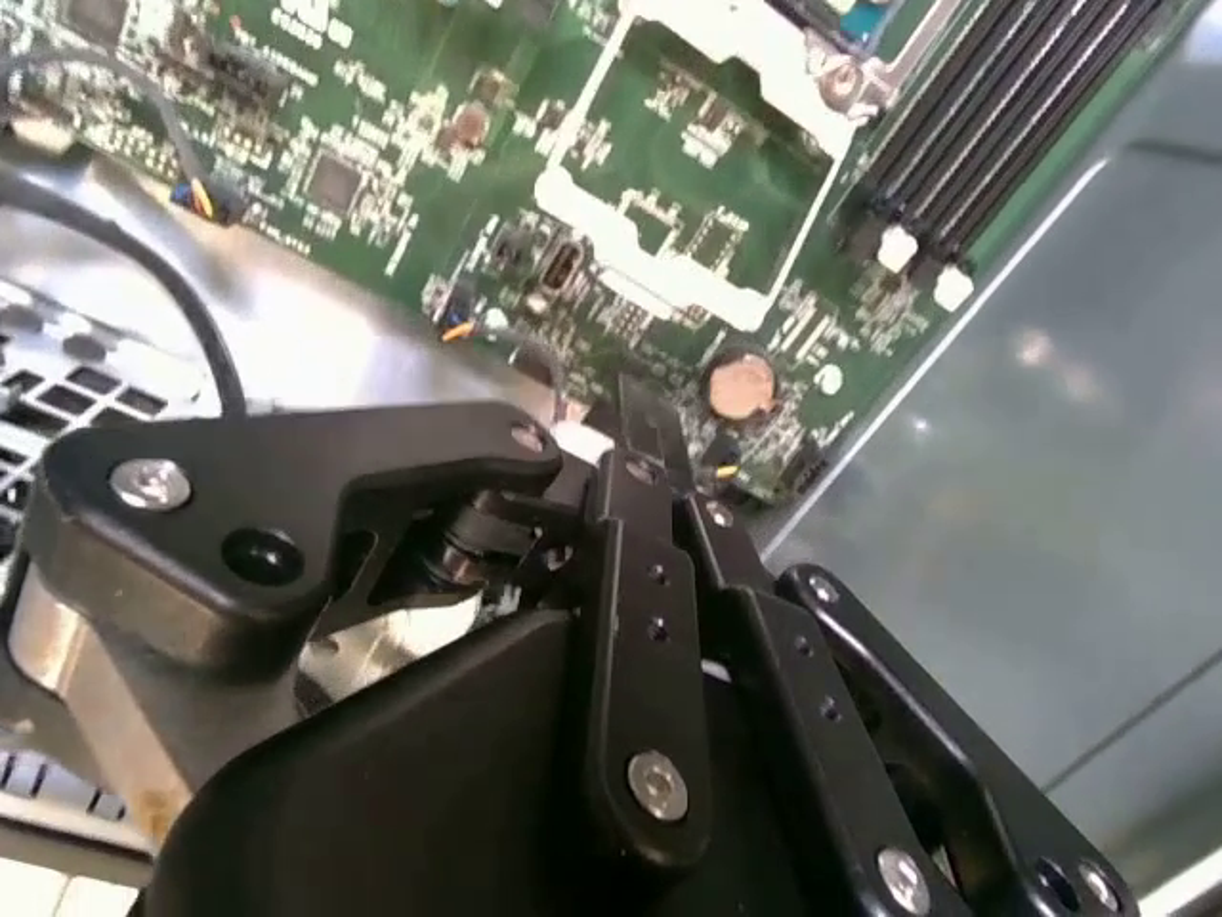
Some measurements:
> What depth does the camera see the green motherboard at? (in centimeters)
18.6 cm
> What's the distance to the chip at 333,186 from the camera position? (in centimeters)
18.9 cm
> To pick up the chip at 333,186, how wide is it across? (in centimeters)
1.1 cm
